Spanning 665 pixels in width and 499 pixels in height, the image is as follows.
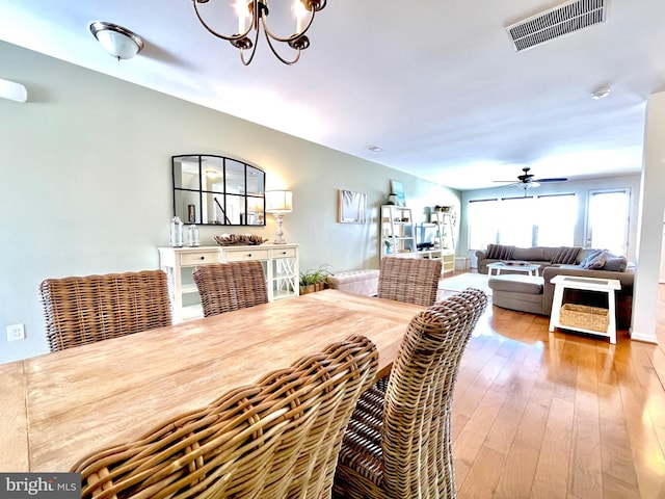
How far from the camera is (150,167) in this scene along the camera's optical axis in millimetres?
2725

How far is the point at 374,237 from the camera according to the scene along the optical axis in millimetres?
5645

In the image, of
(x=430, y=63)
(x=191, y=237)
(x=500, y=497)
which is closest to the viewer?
(x=500, y=497)

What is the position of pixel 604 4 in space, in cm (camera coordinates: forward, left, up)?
(159, -151, 136)

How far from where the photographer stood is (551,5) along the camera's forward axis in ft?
5.35

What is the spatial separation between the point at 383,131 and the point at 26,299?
151 inches

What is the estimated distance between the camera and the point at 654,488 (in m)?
1.30

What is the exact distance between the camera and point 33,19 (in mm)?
1770

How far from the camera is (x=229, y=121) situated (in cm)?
328

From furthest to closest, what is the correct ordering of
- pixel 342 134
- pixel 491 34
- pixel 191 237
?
pixel 342 134 → pixel 191 237 → pixel 491 34

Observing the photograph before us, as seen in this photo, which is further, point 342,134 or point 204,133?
point 342,134

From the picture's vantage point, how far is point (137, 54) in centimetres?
211

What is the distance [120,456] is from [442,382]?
851mm

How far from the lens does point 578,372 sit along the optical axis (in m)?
2.31

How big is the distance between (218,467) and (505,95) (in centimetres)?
338

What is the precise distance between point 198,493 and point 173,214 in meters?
3.03

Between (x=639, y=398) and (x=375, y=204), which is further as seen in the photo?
(x=375, y=204)

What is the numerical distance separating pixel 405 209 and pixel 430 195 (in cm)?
181

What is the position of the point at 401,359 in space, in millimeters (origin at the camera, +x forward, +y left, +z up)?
(762, -183, -290)

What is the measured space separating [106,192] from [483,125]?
158 inches

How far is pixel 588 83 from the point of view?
2.47 meters

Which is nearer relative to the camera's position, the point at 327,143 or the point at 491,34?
the point at 491,34

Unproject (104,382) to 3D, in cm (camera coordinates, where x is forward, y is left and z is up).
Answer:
(85, 67, -39)
